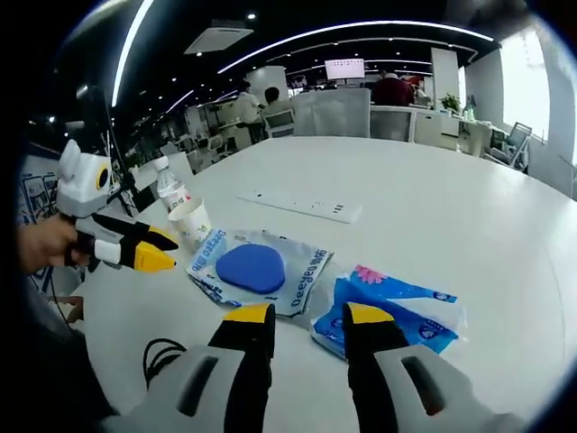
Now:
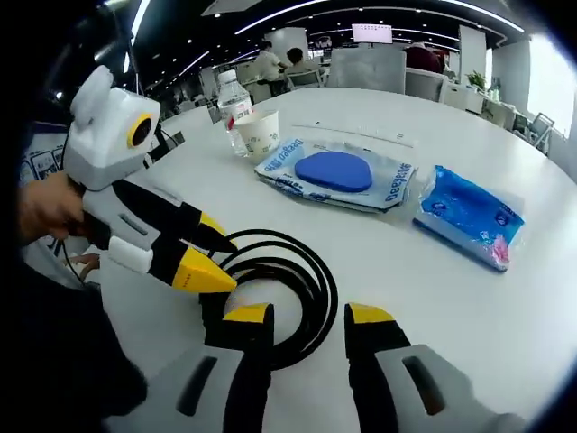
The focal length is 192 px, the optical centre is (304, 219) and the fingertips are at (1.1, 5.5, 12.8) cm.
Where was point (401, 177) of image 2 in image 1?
[309, 275]
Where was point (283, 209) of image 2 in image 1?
[205, 319]
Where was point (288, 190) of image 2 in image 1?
[210, 295]
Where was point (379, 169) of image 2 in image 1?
[293, 260]
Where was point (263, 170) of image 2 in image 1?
[191, 269]
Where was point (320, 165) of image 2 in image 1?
[237, 264]
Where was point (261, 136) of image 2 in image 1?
[190, 231]
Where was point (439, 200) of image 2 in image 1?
[341, 315]
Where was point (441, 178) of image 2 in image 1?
[341, 292]
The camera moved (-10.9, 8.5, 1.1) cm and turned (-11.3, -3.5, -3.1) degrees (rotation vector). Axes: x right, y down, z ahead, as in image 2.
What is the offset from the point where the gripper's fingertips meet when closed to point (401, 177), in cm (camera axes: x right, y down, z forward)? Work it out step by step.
Match in image 1: (309, 275)
Lens distortion: too large to triangulate
Depth ≈ 22.7 cm
Right of the camera ≈ 12.9 cm
Down from the camera ≈ -5.6 cm
From the fingertips = (right, down, depth) - fingertips = (12.9, -5.6, 22.7) - (1.1, 5.5, 12.8) = (11.8, -11.1, 9.9) cm
Is that point where the fingertips would close? no
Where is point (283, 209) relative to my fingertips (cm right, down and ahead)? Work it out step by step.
Match in image 1: (205, 319)
Lens distortion: too large to triangulate
Depth ≈ 23.6 cm
Right of the camera = (x - centre x) × depth / focal length = (283 - 304) × 23.6 / 192 = -2.6 cm
Down from the camera = (y - centre y) × depth / focal length = (209 - 219) × 23.6 / 192 = -1.2 cm
From the fingertips = (right, down, depth) - fingertips = (-2.6, -1.2, 23.6) - (1.1, 5.5, 12.8) = (-3.7, -6.7, 10.8) cm
Is that point where the fingertips would close? no
